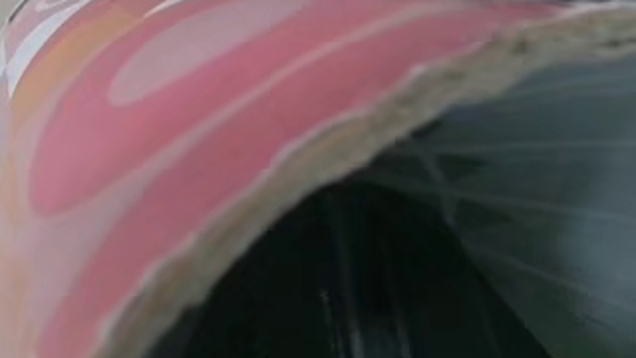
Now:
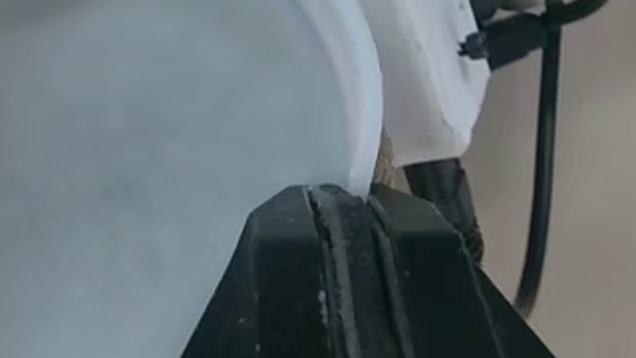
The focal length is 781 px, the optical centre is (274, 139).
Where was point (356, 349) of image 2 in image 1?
on the gripper
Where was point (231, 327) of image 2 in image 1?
on the gripper
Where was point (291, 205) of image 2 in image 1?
on the gripper
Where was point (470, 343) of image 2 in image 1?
on the gripper
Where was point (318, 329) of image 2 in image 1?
on the gripper
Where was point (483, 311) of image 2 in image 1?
on the gripper
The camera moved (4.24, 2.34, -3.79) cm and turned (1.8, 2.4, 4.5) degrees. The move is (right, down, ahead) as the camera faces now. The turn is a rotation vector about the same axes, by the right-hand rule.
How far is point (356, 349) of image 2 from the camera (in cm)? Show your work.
Same point in image 1: it moves with the camera, so can't triangulate
Estimated depth ≈ 6.5 cm
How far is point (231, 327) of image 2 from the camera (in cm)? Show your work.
Same point in image 1: it moves with the camera, so can't triangulate
Estimated depth ≈ 6.8 cm
